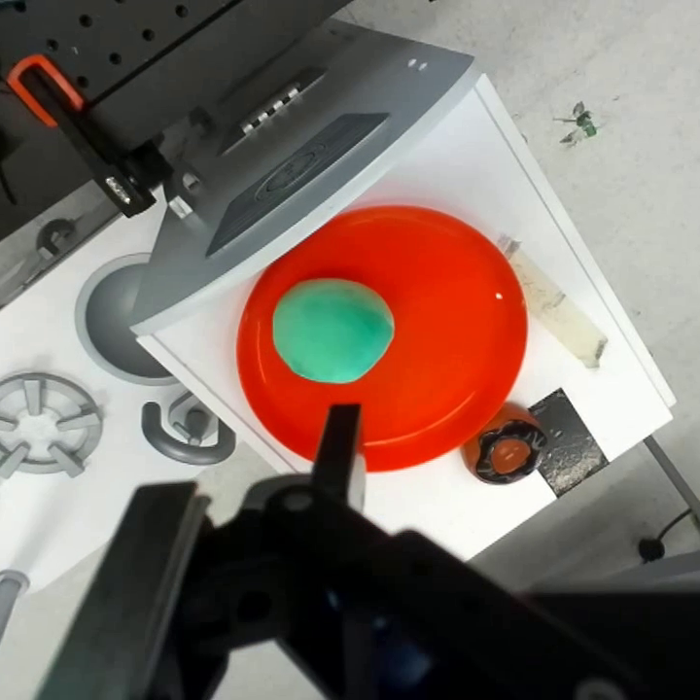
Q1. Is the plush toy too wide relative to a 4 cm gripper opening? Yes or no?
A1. Yes

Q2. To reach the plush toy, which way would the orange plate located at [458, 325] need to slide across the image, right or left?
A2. Left

